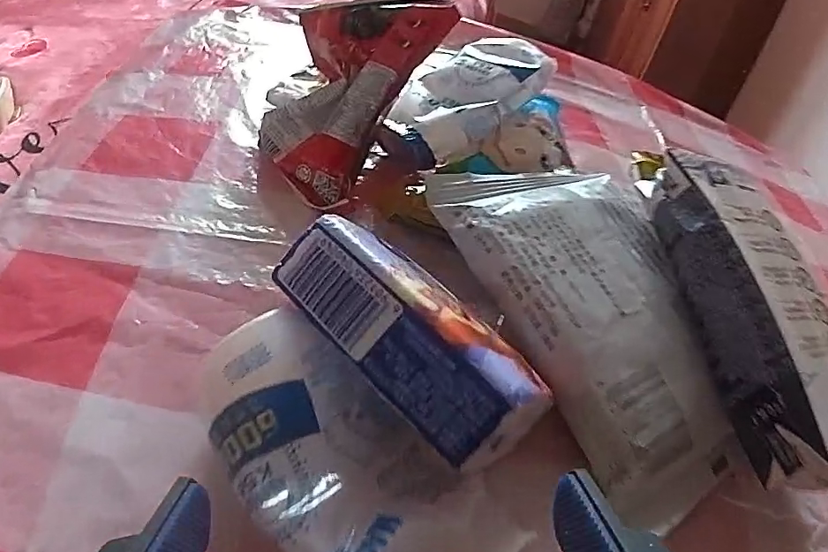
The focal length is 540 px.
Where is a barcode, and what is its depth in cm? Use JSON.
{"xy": [340, 291], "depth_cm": 13.4}
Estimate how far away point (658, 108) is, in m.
0.383
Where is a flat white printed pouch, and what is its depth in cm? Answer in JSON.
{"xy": [582, 336], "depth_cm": 16.1}
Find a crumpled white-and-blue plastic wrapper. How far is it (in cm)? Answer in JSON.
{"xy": [291, 471], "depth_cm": 11.9}
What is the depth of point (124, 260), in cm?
18.4
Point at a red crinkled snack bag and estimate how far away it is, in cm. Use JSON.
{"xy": [353, 98], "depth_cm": 20.9}
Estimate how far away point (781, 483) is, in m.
0.136
